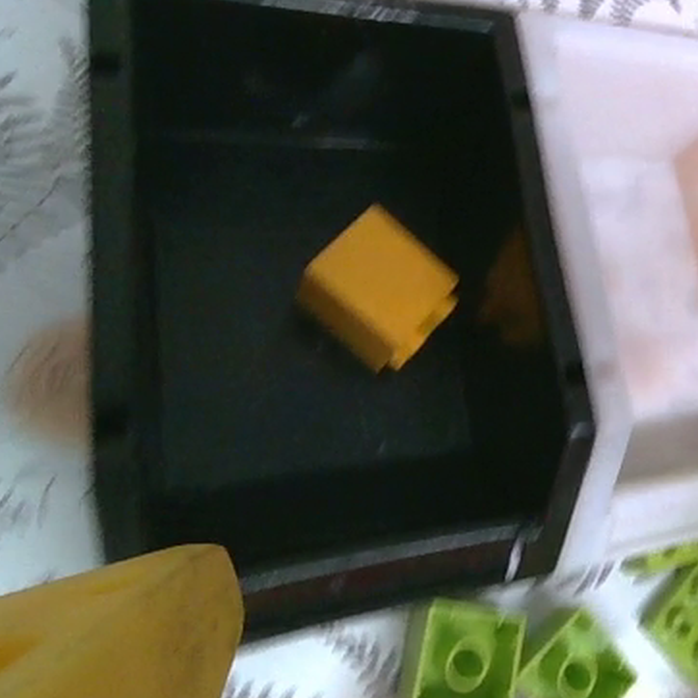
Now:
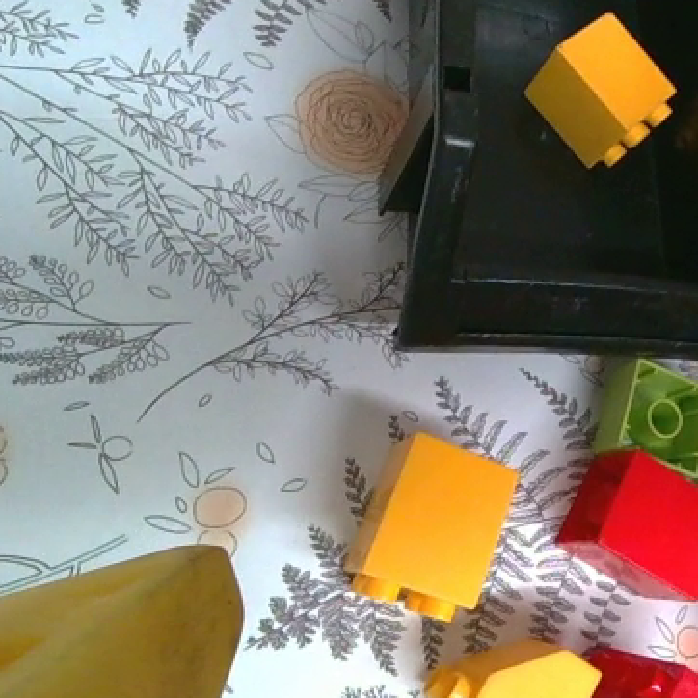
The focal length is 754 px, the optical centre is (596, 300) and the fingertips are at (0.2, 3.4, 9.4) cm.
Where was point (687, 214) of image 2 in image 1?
[487, 411]
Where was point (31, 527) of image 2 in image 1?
out of view
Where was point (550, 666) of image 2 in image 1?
out of view
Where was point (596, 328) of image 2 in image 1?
[371, 593]
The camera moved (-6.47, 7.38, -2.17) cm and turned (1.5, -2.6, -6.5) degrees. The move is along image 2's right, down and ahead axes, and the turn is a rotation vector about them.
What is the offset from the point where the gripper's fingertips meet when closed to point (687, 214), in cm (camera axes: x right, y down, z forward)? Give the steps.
Match in image 1: (487, 411)
Lens distortion: small
Without the rotation = (487, 411) rotated by (-1.5, 2.6, 6.5) degrees = (508, 419)
Shift in y = 419 − 214 = 205 px
Pixels from centre = 419 − 300 = 119 px
Depth = (focal length × move down − pixels from centre × move ahead) ÷ shift = (754 × 7.38 − 119 × (-2.17)) ÷ 205 = (5564.52 − (-258.23)) ÷ 205 = 5822.75 ÷ 205 = 28.4 cm
Right of the camera = (x − centre x) × depth ÷ focal length = (687 − 596) × 28.4 ÷ 754 = 3.4 cm
Down from the camera = (y − centre y) × depth ÷ focal length = (214 − 300) × 28.4 ÷ 754 = -3.2 cm
From the fingertips = (right, down, depth) − fingertips = (3.4, -3.2, 28.4) − (0.2, 3.4, 9.4) = (3.2, -6.6, 19.0) cm
If I closed now, would that point be between the fingertips? no
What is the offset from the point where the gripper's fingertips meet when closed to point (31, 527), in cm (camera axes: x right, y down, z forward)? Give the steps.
Match in image 1: out of view, so can't triangulate
Depth ≈ 18.5 cm
Right of the camera ≈ -14.1 cm
Down from the camera ≈ 5.7 cm
From the fingertips = (right, down, depth) − fingertips = (-14.1, 5.7, 18.5) − (0.2, 3.4, 9.4) = (-14.3, 2.3, 9.1) cm
If I closed now, would that point be between the fingertips? no
